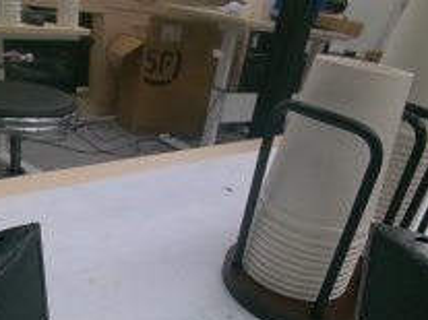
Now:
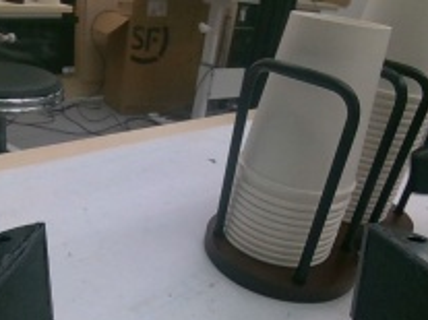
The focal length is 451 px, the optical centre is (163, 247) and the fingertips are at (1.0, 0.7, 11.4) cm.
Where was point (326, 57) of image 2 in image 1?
[348, 100]
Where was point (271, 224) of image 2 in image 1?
[290, 257]
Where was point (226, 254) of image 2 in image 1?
[244, 286]
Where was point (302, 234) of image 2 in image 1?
[322, 269]
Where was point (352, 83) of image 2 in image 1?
[374, 126]
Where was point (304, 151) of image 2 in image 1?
[326, 189]
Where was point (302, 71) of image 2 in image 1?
[325, 113]
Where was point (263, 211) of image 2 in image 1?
[282, 245]
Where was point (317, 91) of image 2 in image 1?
[339, 133]
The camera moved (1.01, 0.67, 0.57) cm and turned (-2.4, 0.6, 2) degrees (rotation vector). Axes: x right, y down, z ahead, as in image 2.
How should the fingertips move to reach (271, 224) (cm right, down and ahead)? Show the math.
In image 1: (290, 257)
Lens distortion: small
Corrected for the turn = (290, 257) rotated by (2.4, -0.6, -2) degrees = (285, 234)
Parallax in x = 285 − 271 = 14 px
Pixels from centre = 285 − 163 = 122 px
Depth = (focal length × move right − pixels from centre × move ahead) / parallax = (451 × 1.01 − 122 × 0.57) / 14 = (455.51 − 69.54) / 14 = 385.97 / 14 = 27.6 cm
Right of the camera = (x − centre x) × depth / focal length = (271 − 163) × 27.6 / 451 = 6.6 cm
Down from the camera = (y − centre y) × depth / focal length = (224 − 247) × 27.6 / 451 = -1.4 cm
Offset = (right, down, depth) − fingertips = (6.6, -1.4, 27.6) − (1.0, 0.7, 11.4) = (5.6, -2.1, 16.2) cm
Between the fingers? no
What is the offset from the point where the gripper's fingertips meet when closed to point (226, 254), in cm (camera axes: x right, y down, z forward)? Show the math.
In image 1: (244, 286)
Lens distortion: small
Corrected for the turn = (244, 286) rotated by (2.4, -0.6, -2) degrees = (240, 264)
Parallax in x = 240 − 226 = 14 px
Pixels from centre = 240 − 163 = 77 px
Depth = (focal length × move right − pixels from centre × move ahead) / parallax = (451 × 1.01 − 77 × 0.57) / 14 = (455.51 − 43.89) / 14 = 411.62 / 14 = 29.4 cm
Right of the camera = (x − centre x) × depth / focal length = (226 − 163) × 29.4 / 451 = 4.1 cm
Down from the camera = (y − centre y) × depth / focal length = (254 − 247) × 29.4 / 451 = 0.5 cm
Offset = (right, down, depth) − fingertips = (4.1, 0.5, 29.4) − (1.0, 0.7, 11.4) = (3.1, -0.2, 18.0) cm
Between the fingers? no
